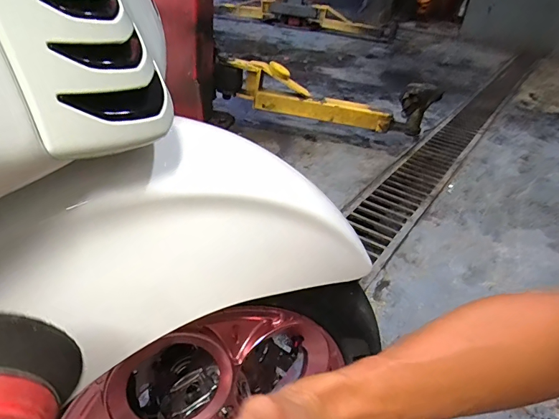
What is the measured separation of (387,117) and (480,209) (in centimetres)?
50.8

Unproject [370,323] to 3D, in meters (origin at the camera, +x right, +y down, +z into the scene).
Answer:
(0.109, 0.136, 0.476)

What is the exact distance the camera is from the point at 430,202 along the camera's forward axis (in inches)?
54.47

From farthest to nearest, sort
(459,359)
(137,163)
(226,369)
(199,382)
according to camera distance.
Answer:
(199,382) → (226,369) → (459,359) → (137,163)

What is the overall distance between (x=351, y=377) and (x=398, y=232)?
957 millimetres

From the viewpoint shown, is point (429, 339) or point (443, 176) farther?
point (443, 176)

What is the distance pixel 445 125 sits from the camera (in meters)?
2.079

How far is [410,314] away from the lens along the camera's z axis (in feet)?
3.089

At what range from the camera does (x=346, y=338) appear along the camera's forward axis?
1.501ft

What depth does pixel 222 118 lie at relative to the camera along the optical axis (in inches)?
71.12

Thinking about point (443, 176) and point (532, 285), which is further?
point (443, 176)

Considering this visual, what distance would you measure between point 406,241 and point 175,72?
1053 millimetres

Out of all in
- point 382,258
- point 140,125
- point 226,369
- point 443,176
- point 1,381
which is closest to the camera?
point 1,381

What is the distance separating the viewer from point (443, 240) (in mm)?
1190

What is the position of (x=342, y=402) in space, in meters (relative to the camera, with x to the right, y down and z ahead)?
(0.045, 0.136, 0.282)

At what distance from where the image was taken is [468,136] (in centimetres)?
195.6

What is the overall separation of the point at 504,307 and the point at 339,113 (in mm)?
1362

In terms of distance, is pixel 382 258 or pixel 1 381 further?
pixel 382 258

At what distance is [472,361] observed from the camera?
0.985 ft

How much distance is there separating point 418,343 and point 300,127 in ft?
5.173

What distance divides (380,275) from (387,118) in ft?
2.663

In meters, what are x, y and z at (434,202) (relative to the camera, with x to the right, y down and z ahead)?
(0.536, -0.024, 1.385)

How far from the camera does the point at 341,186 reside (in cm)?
142.5
